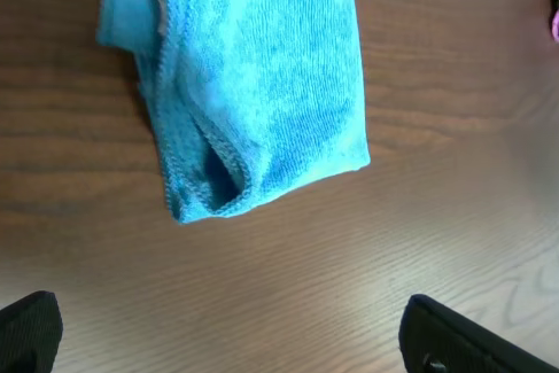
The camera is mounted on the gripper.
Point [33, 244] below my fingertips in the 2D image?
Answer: No.
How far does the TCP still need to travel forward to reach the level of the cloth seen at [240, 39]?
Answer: 13.1 cm forward.
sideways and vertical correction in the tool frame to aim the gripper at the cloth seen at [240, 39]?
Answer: 0.7 cm right, 5.3 cm up.
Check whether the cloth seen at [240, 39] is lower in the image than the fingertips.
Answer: No.
